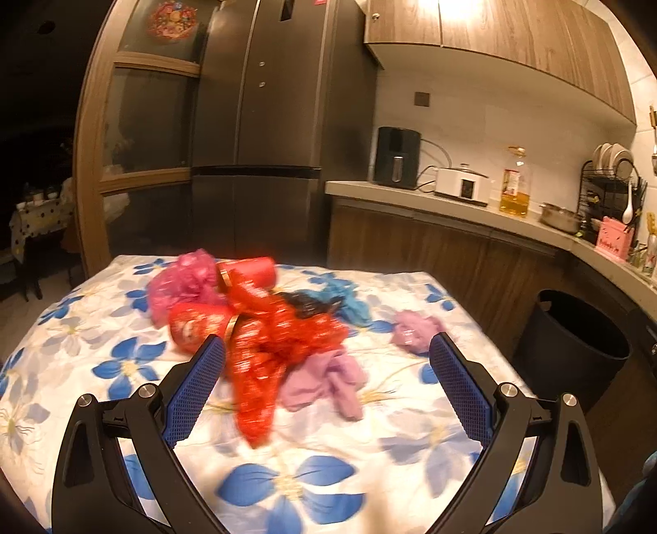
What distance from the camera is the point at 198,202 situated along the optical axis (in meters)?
1.13

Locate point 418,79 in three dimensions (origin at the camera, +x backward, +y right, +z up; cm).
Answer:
(-109.9, 52.8, 109.3)

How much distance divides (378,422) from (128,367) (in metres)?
0.26

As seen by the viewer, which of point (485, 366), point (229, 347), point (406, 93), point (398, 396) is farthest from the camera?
point (406, 93)

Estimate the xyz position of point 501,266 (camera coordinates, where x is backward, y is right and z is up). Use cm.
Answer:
(-76.7, 63.8, 0.7)

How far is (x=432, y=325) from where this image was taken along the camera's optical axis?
0.977 ft

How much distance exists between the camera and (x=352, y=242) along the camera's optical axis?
996 millimetres

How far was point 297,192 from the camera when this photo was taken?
0.88 meters

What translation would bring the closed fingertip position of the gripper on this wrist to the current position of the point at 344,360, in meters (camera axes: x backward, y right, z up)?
(-0.101, 0.017, -0.053)

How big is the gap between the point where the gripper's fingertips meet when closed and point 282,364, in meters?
0.11

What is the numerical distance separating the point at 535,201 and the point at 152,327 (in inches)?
65.13

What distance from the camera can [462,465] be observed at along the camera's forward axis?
14.6cm

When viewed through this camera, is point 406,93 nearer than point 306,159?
No

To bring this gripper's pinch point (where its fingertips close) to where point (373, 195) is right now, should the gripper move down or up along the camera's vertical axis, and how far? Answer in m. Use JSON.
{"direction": "up", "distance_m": 0.300}

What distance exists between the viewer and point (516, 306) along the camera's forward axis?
0.78 metres

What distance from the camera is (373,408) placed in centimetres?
21.0

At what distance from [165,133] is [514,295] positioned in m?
1.76

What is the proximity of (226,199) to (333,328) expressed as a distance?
982 mm

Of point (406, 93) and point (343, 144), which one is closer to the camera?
point (343, 144)

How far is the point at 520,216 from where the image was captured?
0.93 meters

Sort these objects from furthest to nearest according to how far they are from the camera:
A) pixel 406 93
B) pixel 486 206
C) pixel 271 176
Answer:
pixel 406 93
pixel 486 206
pixel 271 176

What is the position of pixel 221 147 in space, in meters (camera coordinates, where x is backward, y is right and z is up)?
(-0.964, -0.469, 0.536)

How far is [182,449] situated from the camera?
137 mm

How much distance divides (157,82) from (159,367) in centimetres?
134.7

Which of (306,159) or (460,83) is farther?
(460,83)

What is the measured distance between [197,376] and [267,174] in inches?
36.88

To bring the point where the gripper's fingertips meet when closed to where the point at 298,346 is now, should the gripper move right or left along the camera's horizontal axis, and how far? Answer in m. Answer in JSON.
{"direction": "left", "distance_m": 0.026}
